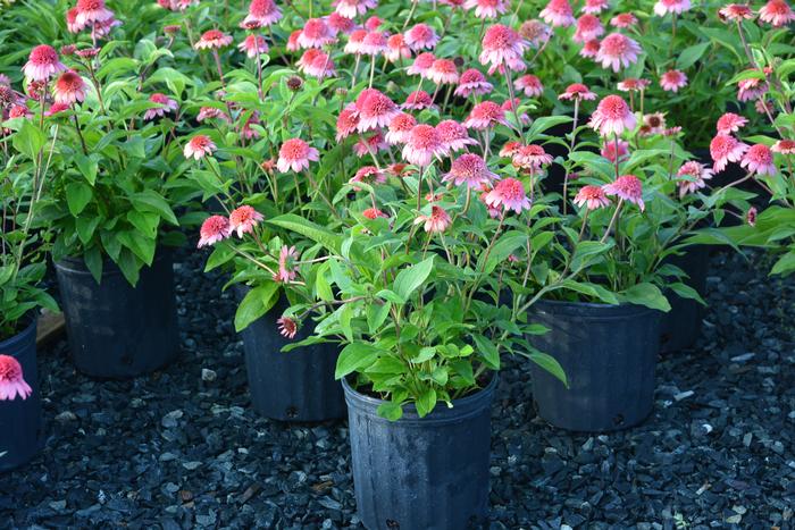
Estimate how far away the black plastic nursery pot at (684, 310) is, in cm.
351.2
